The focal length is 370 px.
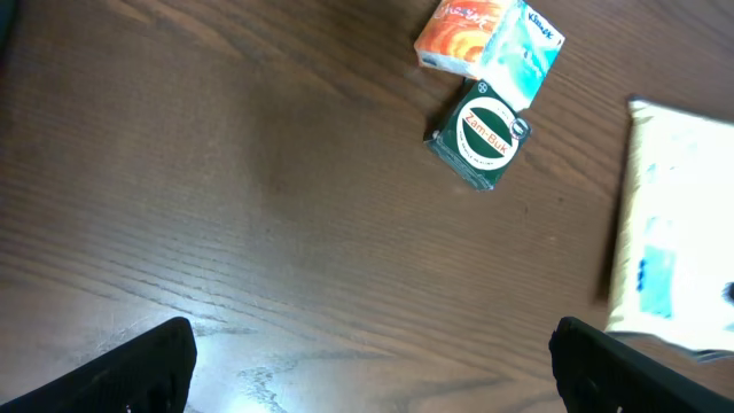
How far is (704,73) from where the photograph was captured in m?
0.382

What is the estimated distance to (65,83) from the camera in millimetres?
233

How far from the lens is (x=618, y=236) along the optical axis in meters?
0.351

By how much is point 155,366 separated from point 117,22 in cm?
25.3

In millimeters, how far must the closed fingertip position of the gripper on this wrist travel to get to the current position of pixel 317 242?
186

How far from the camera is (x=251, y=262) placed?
0.264m

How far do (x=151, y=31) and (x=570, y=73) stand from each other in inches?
13.39

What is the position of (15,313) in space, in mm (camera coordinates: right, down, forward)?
(-218, 65, 227)

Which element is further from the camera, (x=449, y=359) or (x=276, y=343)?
(x=449, y=359)

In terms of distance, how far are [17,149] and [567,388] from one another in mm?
308

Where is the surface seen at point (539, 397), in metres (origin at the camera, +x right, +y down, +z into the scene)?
(0.152, 0.171, 0.331)

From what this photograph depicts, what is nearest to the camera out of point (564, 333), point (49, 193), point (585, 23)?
point (564, 333)

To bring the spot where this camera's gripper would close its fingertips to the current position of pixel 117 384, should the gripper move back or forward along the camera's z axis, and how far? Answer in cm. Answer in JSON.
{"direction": "back", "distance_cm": 2.7}

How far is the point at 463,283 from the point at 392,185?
10.2 centimetres

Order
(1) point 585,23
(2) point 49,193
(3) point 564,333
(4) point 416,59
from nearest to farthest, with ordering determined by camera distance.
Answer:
(3) point 564,333
(2) point 49,193
(4) point 416,59
(1) point 585,23

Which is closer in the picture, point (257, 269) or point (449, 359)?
point (257, 269)

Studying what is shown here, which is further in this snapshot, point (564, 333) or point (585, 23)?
point (585, 23)

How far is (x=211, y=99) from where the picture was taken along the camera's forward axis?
256 millimetres

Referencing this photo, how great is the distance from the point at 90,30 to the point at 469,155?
0.886 ft

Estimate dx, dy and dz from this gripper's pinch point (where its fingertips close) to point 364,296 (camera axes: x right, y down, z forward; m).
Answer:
(-0.004, 0.035, 0.191)

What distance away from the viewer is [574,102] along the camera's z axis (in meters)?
0.337

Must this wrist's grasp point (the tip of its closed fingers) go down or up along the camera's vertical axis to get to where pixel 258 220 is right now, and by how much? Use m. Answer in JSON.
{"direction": "up", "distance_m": 0.024}

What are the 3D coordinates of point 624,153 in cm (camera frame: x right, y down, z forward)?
(24.4, -5.2, 35.4)

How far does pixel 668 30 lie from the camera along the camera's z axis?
368 mm

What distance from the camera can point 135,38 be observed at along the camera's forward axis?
243mm

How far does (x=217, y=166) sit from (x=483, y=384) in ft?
0.907

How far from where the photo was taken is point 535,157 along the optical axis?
0.326 meters
